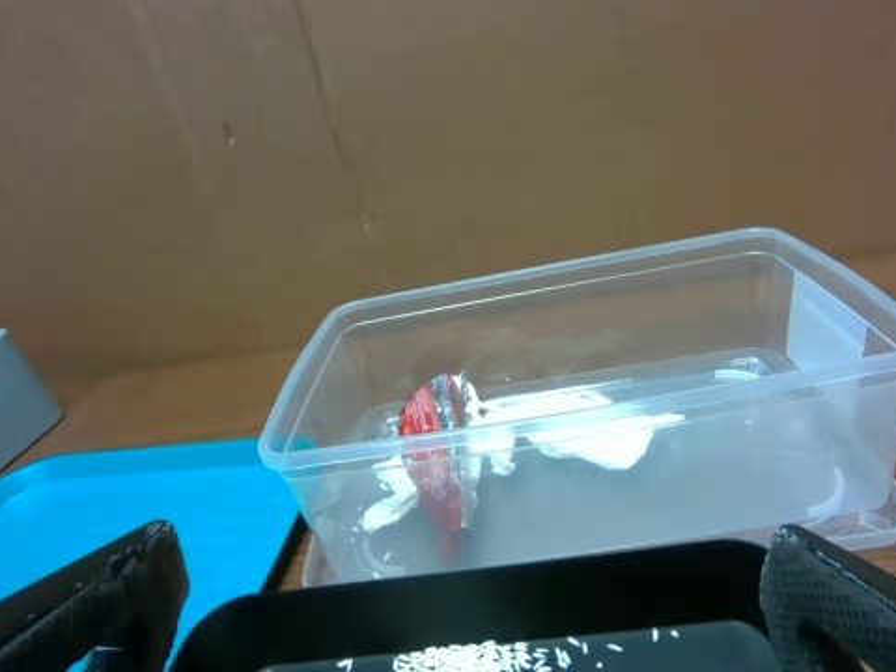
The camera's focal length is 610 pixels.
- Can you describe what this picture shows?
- A clear plastic container holding a red and silver packet and some white material stands near a blue tray and a black tray with small white grains, in front of a brown backdrop.
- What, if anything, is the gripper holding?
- The gripper isn't holding anything; its dark fingers are apart.
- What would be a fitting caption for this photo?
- A clear plastic container with a crinkly red and silver packet inside, set among trays.
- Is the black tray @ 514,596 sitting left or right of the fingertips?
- Right.
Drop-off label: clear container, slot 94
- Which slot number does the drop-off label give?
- The label gives slot 94.
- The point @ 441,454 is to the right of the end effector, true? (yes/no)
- No.
